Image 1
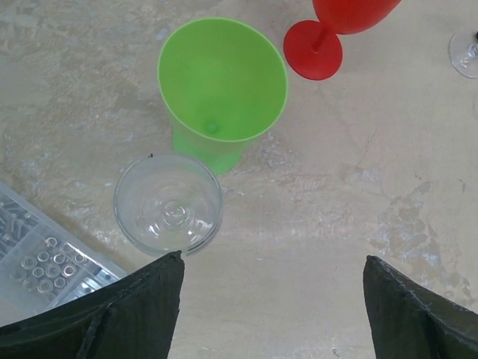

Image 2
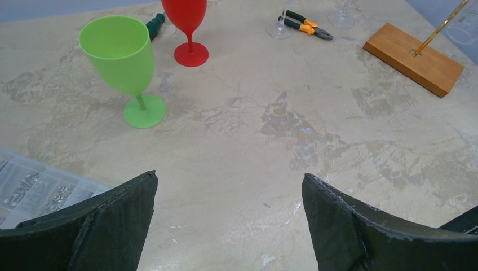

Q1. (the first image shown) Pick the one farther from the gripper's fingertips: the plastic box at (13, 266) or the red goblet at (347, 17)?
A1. The plastic box

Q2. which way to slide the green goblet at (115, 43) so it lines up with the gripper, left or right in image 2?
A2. Right

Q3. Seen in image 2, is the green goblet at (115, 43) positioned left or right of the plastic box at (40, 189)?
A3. Right

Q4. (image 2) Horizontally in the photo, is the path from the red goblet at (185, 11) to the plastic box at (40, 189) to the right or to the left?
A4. Left

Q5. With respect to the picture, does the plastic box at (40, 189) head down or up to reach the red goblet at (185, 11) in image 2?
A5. Up

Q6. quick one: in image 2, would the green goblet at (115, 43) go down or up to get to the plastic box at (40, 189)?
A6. Down

